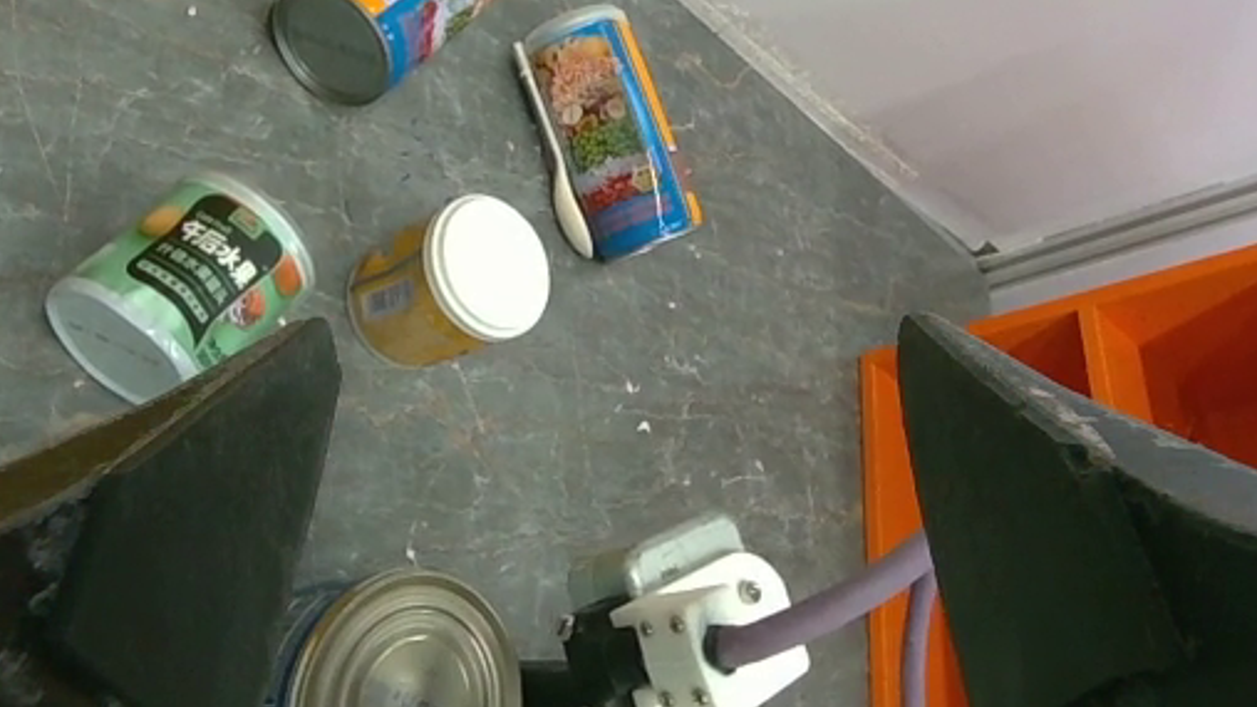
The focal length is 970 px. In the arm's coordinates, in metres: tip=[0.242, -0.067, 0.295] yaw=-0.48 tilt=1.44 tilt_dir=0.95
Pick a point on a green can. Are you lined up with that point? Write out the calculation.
Green can: pixel (207, 276)
Going straight down, the gripper lands at: (2, 556)
Gap right in the image ≈ 0.022 m
Gap up in the image ≈ 0.090 m
Image right, in the arm's axes = (cos(yaw), sin(yaw)) = (cos(-0.48), sin(-0.48)) = (0.887, -0.462)
Image up, in the arm's axes = (-sin(yaw), cos(yaw)) = (0.462, 0.887)
Move = gap right × image right + gap up × image up = 0.022 × (0.887, -0.462) + 0.090 × (0.462, 0.887) = (0.061, 0.070) m
Target = tip + move = (0.242, -0.067) + (0.061, 0.070) = (0.303, 0.003) m
Length of the move = √(0.061² + 0.070²) = 0.093 m
Lined up (within 0.02 m)? 0.093 ≥ 0.02, so no
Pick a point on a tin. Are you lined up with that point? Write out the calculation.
Tin: pixel (593, 78)
Going straight down, the gripper lands at: (2, 556)
Gap right in the image ≈ 0.218 m
Gap up in the image ≈ 0.285 m
Image right, in the arm's axes = (cos(yaw), sin(yaw)) = (cos(-0.48), sin(-0.48)) = (0.887, -0.462)
Image up, in the arm's axes = (-sin(yaw), cos(yaw)) = (0.462, 0.887)
Move = gap right × image right + gap up × image up = 0.218 × (0.887, -0.462) + 0.285 × (0.462, 0.887) = (0.325, 0.152) m
Target = tip + move = (0.242, -0.067) + (0.325, 0.152) = (0.567, 0.085) m
Length of the move = √(0.325² + 0.152²) = 0.359 m
Lined up (within 0.02 m)? 0.359 ≥ 0.02, so no
